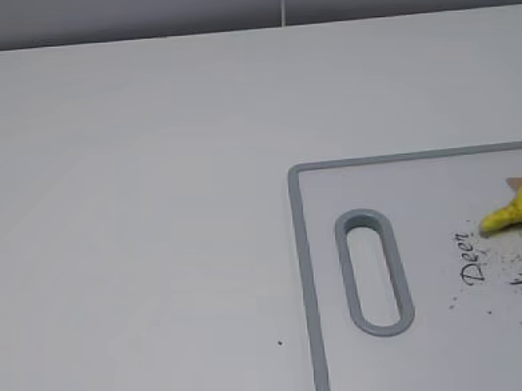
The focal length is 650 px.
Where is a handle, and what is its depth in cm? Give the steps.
Location: (370, 219)
Edges: (344, 280), (400, 265)
Size in the image = √((400 − 344)² + (280 − 265)²) = 58 px
True size ≈ 3.9 cm
Depth = focal length × true size / size in the image = 650 × 3.9 / 58 = 43.7 cm
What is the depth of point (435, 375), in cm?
38.5
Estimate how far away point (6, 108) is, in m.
0.616
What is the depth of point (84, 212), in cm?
51.2
